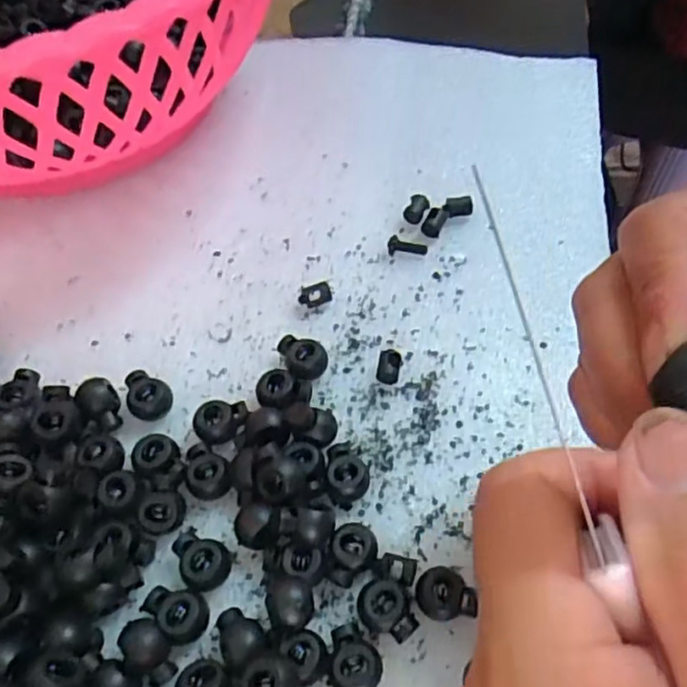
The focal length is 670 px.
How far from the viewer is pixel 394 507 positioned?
0.26 m

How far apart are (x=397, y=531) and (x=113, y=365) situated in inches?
5.66

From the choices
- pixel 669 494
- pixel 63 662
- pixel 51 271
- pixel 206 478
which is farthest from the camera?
pixel 51 271

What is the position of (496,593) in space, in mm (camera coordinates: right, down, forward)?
(29, 46, 121)

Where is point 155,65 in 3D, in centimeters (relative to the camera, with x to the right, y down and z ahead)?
(-7.6, -11.4, 28.5)

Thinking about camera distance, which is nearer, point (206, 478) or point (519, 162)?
point (206, 478)

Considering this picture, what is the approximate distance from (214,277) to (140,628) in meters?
0.16

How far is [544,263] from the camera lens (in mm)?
314

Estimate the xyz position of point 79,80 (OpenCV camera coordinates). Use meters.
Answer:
(-0.101, -0.101, 0.269)

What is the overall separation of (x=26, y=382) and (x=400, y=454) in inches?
6.24

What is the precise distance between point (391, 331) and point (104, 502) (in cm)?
13.7

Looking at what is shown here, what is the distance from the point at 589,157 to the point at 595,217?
0.04 meters

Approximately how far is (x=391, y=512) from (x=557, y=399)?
0.09 metres

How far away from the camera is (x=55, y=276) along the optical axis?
330mm

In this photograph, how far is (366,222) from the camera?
0.33 metres

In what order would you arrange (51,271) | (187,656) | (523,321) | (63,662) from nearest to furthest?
(63,662) → (187,656) → (523,321) → (51,271)

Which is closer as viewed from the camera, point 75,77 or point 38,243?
point 75,77

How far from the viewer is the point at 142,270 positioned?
33.4 cm

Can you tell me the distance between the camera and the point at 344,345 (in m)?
0.30

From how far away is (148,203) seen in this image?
357 mm

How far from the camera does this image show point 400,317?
30.5 cm

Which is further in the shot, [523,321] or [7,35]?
[7,35]

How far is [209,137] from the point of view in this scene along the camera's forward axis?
1.246ft
